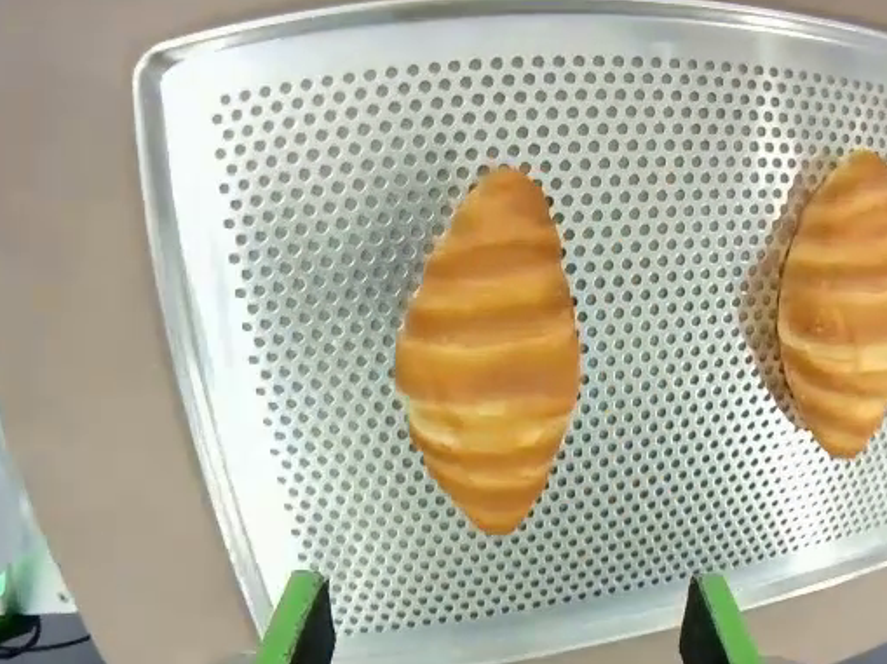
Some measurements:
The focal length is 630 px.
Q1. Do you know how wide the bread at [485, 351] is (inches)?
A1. 2.6

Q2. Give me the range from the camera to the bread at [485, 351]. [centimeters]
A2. 21.6

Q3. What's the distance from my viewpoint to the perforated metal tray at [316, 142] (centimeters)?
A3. 21.8

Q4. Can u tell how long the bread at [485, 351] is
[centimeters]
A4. 11.6

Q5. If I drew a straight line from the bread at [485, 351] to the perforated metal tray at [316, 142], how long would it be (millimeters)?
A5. 104

